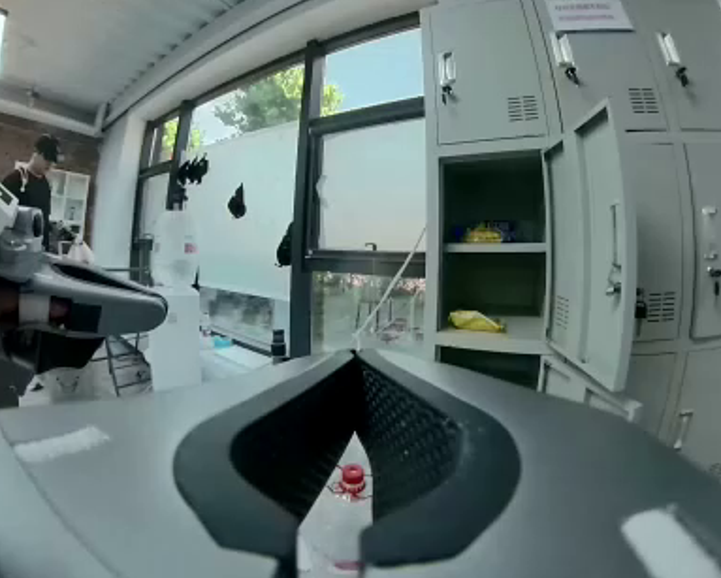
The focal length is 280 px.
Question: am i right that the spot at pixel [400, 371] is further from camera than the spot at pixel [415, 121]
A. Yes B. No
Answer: B

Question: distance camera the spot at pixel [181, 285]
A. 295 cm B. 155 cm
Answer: B

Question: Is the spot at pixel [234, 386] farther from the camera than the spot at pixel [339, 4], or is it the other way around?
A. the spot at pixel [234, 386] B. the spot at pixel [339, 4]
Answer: B

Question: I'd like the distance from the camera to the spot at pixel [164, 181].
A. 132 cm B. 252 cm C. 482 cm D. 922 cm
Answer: B

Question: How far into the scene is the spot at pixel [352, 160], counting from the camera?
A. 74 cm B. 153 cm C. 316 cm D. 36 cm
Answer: B

